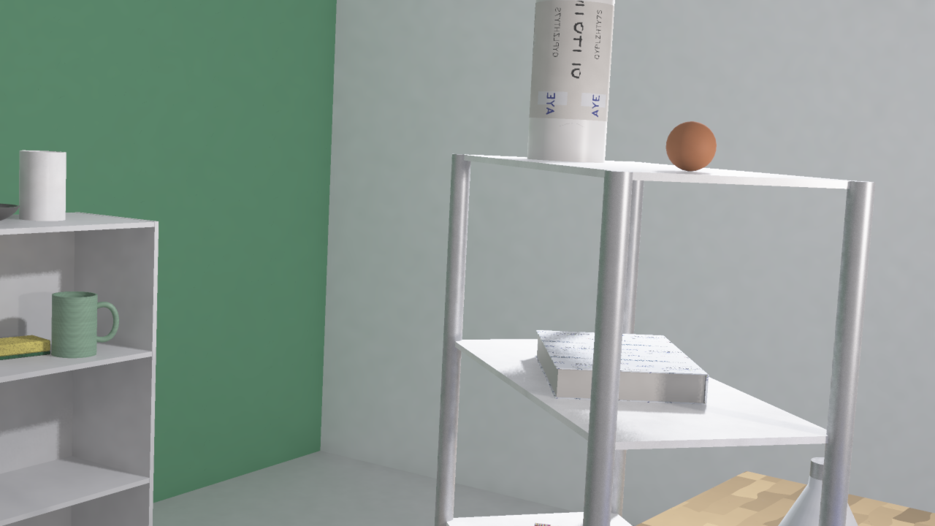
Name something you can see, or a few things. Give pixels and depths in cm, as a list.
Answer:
- book (640, 368): 99.0 cm

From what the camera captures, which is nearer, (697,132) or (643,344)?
(697,132)

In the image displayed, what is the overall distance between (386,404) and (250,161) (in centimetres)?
110.4

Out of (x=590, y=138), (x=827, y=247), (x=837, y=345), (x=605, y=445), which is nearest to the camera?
(x=605, y=445)

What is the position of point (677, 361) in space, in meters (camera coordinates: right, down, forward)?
(0.187, 0.087, 1.032)

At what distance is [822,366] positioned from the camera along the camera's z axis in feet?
12.094

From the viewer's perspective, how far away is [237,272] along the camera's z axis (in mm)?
4306

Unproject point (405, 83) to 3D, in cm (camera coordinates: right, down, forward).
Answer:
(-24.1, -69.2, 448.0)

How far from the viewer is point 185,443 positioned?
4172 millimetres

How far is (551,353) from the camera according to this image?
104.0cm

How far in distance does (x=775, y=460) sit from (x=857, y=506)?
1784 mm

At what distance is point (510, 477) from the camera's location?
433.8 centimetres

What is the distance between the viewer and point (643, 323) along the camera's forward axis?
4.009 meters

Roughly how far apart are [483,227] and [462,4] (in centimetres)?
83.2

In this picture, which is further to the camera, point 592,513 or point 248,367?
point 248,367

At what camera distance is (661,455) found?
400.4 centimetres

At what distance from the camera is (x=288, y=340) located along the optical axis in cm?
458.9

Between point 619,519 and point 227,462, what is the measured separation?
10.816ft
